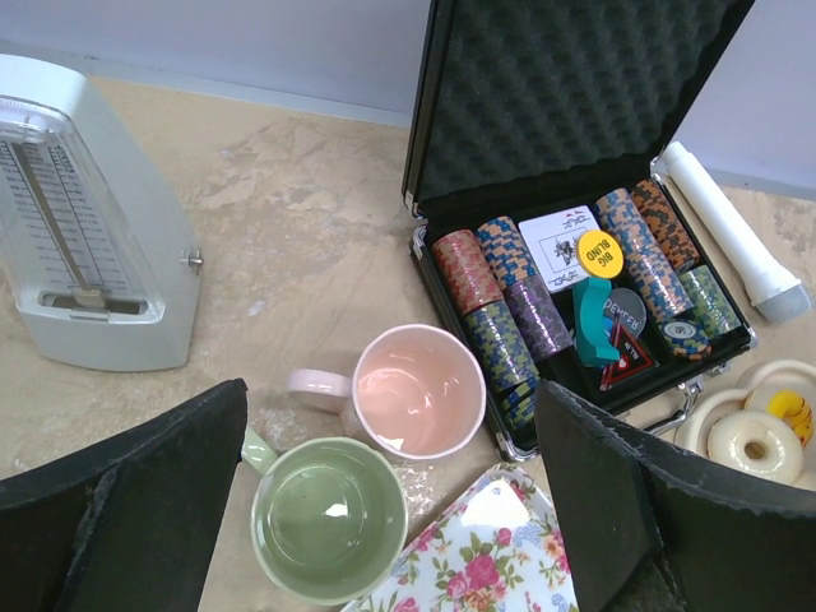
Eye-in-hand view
### Image-space vertical direction needed to move the floral tray at (491, 555) onto the pink cup at (415, 392): up or down?
1: down
2: up
2

### OK, so which way does the floral tray at (491, 555) need to be slid to line up with the gripper, left or right in this view?
1: left
2: right
1

